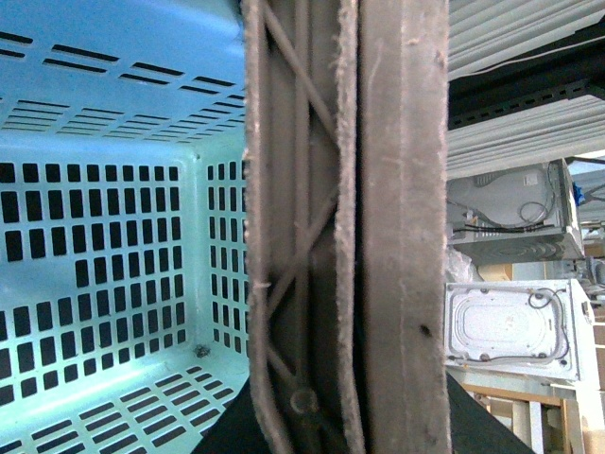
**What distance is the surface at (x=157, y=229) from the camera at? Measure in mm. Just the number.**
327

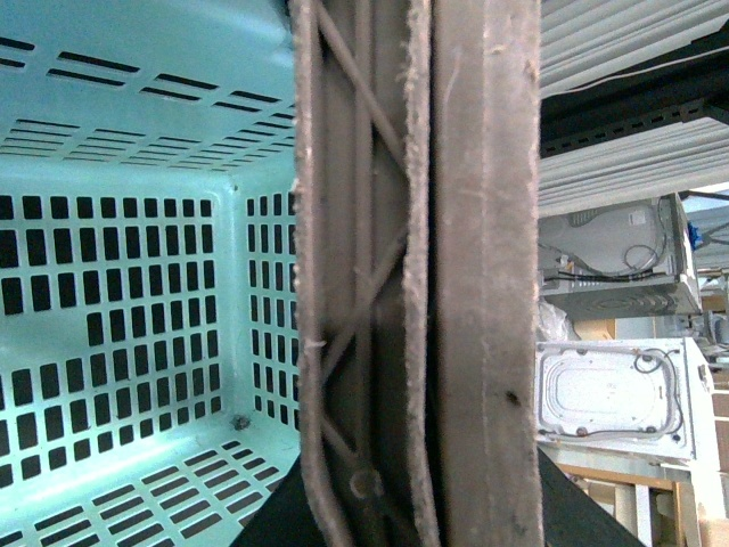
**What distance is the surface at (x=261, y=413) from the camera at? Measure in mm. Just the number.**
348

